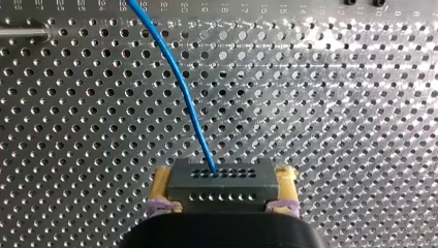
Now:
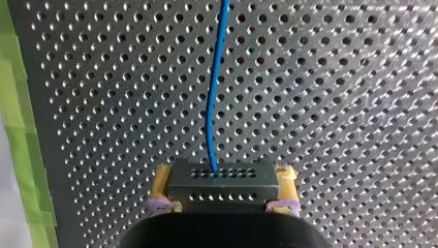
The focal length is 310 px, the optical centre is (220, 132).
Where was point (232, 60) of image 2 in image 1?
[96, 191]
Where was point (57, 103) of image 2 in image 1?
out of view
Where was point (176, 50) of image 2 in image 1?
[43, 185]
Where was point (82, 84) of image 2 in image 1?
out of view
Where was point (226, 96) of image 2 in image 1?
[94, 219]
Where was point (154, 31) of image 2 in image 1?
[22, 171]
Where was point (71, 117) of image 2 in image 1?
out of view
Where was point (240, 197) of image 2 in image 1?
moved
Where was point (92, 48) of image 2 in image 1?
out of view
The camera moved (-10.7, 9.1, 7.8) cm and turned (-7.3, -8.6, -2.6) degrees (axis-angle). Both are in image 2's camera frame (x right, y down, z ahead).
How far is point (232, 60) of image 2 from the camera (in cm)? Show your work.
Match in image 1: (96, 191)
Lens distortion: small
With the camera's turn undone = (96, 191) rotated by (7.3, 8.6, 2.6) degrees = (147, 145)
Disparity in x = 147 − 232 = -85 px
Pixels from centre = 147 − 220 = -73 px
Depth = (focal length × move right − pixels from centre × move ahead) ÷ disparity = (310 × (-10.7) − (-73) × 7.8) ÷ (-85) = (-3317 − (-569.4)) ÷ (-85) = -2747.6 ÷ (-85) = 32.3 cm
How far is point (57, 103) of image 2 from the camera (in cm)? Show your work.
Match in image 1: out of view, so can't triangulate
Depth by eye ≈ 36.4 cm
